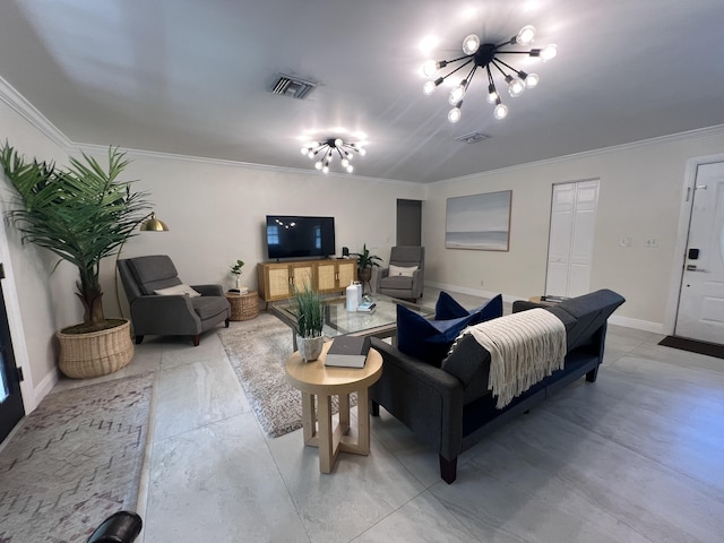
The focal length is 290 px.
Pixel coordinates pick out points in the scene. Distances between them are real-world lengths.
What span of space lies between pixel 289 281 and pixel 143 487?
3354 mm

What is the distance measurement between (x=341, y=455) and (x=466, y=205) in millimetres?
5164

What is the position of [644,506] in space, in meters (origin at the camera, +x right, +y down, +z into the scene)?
(1.31, 1.09, 1.37)

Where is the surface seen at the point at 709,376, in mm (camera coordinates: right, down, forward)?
(3016, 907, 2551)

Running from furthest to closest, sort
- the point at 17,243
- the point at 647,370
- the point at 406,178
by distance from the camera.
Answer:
the point at 406,178 > the point at 647,370 > the point at 17,243

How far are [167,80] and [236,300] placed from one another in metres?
2.67

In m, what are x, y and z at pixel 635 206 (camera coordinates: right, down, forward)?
(3.45, -0.82, 3.71)

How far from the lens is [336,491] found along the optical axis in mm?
1447

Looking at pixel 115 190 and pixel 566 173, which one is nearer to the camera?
pixel 115 190

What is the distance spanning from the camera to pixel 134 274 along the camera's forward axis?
3316 mm

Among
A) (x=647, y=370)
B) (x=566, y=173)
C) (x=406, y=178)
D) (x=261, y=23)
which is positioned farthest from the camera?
(x=406, y=178)

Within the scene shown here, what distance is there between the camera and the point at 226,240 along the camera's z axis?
4539 mm

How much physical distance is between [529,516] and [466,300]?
4331 millimetres

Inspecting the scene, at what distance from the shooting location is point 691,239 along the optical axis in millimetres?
3357

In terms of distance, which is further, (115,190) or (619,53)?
(115,190)

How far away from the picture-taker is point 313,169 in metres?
5.05

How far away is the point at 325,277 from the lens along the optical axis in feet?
16.6

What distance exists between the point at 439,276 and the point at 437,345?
508 centimetres

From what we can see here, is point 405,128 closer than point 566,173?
Yes

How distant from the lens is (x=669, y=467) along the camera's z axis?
5.21ft

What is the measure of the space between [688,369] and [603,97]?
2532 mm

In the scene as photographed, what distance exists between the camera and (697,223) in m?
3.31

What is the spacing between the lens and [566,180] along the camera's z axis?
431 centimetres
